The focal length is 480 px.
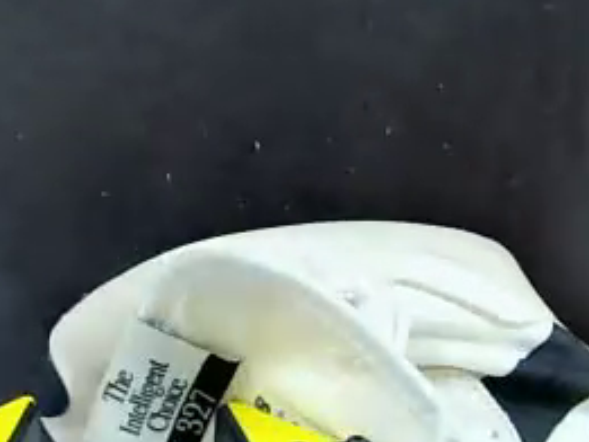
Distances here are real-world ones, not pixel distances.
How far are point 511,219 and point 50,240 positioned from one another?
6.40 inches

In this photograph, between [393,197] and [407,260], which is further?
[393,197]

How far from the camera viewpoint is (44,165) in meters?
0.148

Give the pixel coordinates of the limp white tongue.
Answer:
[195, 323]

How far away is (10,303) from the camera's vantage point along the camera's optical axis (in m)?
0.155

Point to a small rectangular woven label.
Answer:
(161, 395)

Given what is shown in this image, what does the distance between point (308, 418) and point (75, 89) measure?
126 millimetres

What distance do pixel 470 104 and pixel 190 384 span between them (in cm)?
12.2

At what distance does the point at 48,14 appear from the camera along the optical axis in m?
0.141

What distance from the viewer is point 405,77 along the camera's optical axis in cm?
14.9

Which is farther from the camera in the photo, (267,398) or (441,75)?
(441,75)

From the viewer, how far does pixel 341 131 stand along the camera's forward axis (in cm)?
15.0

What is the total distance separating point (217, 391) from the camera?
106 mm

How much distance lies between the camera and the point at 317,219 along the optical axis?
15.4cm

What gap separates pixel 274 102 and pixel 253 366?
0.081m

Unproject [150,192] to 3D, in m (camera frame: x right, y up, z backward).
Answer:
(-0.047, 0.009, -0.151)

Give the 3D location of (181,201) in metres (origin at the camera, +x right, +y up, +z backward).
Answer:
(-0.036, 0.006, -0.152)

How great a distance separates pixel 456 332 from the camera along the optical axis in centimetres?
11.7

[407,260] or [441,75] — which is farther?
[441,75]
